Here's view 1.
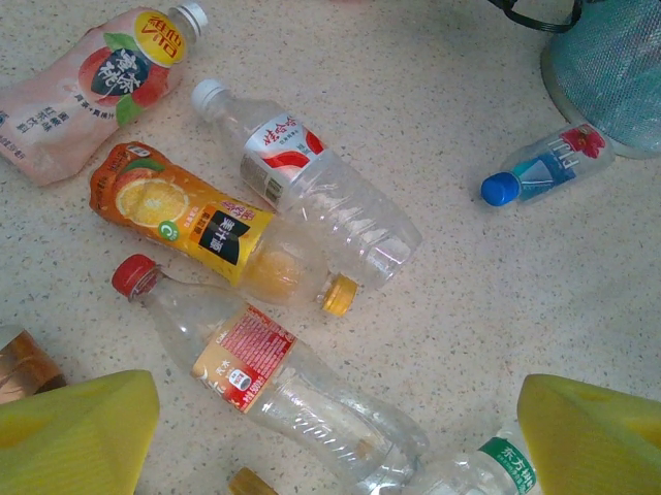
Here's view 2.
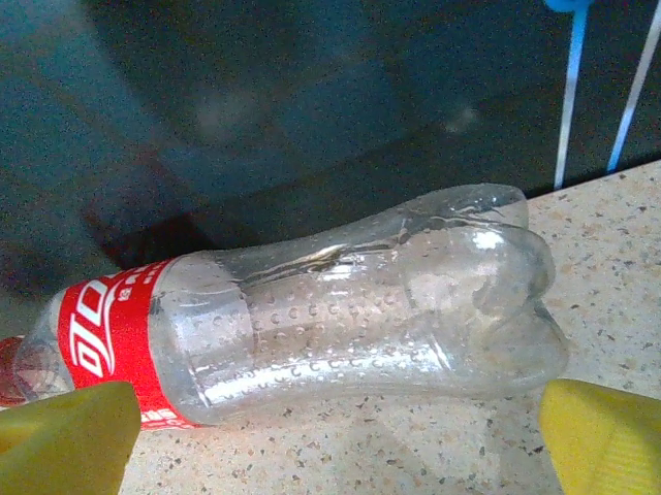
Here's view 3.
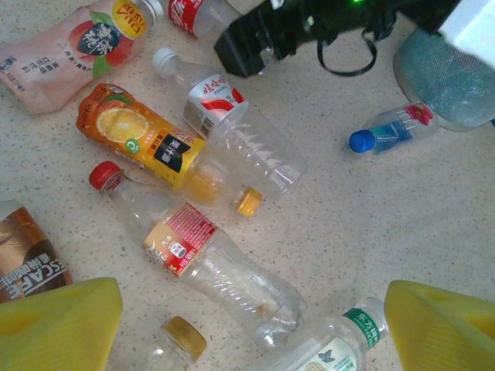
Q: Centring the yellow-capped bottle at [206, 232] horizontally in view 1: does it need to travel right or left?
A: right
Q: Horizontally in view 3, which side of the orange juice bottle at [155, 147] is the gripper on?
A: right
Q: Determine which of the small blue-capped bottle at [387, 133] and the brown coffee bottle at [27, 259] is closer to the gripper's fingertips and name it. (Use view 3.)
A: the brown coffee bottle
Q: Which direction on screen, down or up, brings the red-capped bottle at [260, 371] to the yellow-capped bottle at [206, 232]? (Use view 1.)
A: up
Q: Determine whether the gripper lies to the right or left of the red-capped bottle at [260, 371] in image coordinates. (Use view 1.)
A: right
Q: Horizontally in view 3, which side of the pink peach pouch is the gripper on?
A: right
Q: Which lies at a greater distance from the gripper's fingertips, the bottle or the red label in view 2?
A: the red label
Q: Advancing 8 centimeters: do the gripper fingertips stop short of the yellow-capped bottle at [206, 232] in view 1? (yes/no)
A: yes
